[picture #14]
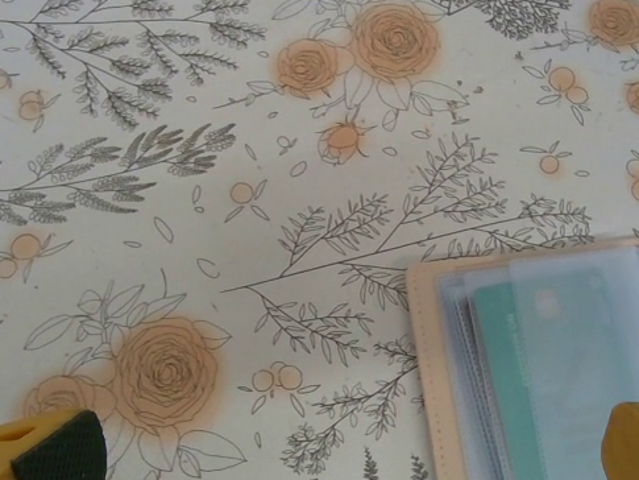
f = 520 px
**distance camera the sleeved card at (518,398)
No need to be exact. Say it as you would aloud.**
nineteen centimetres

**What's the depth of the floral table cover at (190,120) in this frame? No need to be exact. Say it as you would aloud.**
twenty-three centimetres

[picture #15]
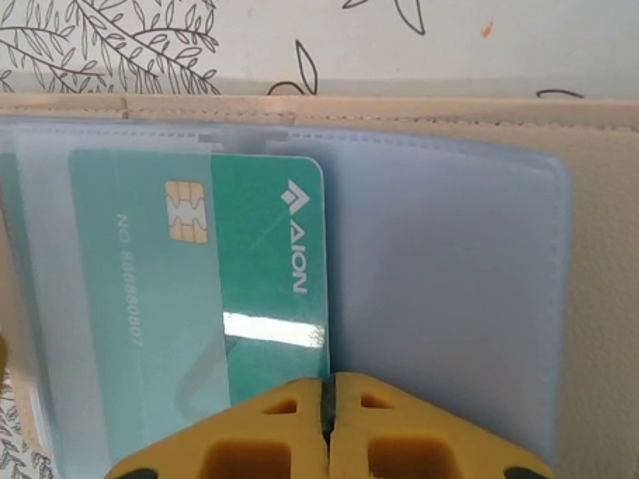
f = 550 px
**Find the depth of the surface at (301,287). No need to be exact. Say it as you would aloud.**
ten centimetres

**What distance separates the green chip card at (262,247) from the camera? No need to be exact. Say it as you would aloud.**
ten centimetres

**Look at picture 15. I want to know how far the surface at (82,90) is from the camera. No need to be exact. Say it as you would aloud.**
thirteen centimetres

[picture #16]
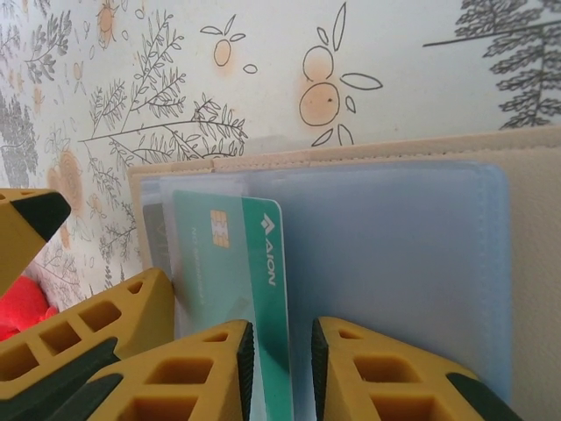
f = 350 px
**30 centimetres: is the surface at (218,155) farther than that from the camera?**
no

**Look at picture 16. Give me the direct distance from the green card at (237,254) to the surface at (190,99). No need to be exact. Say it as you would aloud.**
six centimetres

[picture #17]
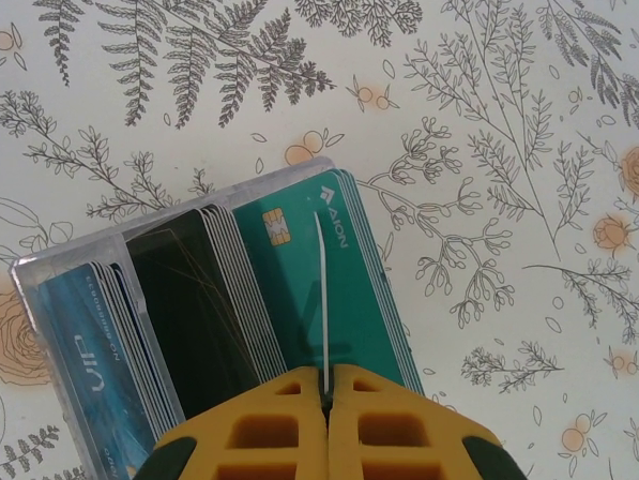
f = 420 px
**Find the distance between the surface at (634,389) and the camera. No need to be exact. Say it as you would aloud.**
twenty-two centimetres

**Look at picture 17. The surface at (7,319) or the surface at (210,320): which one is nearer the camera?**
the surface at (210,320)

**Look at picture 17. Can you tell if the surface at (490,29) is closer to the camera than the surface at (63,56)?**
no

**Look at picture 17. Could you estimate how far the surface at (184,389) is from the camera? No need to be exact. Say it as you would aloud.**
eleven centimetres

